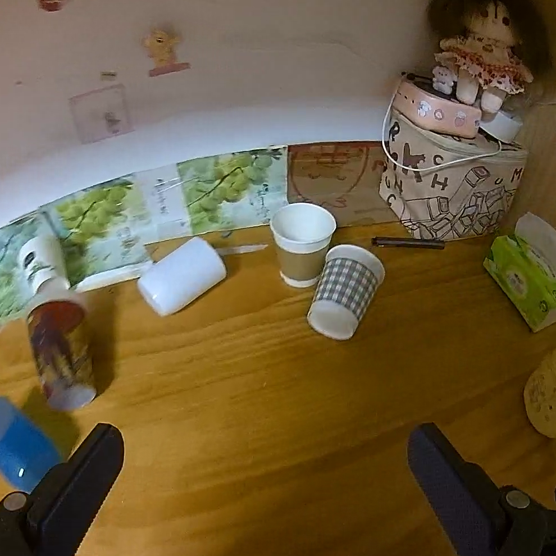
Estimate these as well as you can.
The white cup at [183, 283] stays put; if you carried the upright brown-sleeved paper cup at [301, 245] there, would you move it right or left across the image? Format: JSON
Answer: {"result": "left"}
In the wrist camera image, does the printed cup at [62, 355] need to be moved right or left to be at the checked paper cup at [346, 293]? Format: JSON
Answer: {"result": "right"}
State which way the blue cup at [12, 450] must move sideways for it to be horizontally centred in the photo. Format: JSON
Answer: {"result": "right"}
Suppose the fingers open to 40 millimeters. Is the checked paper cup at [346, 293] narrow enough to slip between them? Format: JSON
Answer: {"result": false}
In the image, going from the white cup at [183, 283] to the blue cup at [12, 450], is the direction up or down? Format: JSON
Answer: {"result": "down"}
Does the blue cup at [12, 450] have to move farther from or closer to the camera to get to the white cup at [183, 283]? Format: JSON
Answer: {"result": "farther"}
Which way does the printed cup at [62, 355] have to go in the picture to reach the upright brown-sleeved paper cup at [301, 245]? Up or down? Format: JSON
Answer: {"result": "up"}
